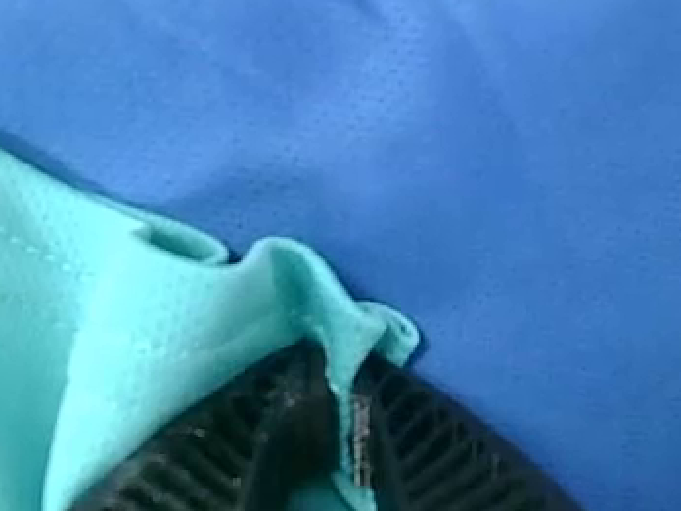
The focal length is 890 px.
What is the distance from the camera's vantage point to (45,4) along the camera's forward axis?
0.369 feet

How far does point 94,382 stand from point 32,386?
0.011 m

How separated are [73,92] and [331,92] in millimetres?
32

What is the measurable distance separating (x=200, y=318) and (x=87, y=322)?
0.015 m

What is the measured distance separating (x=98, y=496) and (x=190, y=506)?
10 millimetres

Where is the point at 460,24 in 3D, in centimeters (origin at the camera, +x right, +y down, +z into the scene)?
(1.5, -2.9, 11.2)

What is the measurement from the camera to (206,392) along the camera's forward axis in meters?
0.120

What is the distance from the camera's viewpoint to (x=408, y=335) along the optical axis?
0.123 meters

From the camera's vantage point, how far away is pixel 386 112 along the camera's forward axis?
0.114m

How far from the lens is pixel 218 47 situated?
0.113 metres

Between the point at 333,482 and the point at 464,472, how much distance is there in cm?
2.8

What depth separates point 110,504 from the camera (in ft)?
0.319

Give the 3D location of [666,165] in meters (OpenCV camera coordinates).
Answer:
(0.043, -0.012, 0.114)

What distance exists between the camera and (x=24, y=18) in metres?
0.113

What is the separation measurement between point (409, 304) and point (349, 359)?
11 mm

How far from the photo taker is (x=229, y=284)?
0.384ft

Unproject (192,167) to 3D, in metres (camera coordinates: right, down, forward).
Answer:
(-0.019, -0.011, 0.117)

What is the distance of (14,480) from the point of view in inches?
4.68
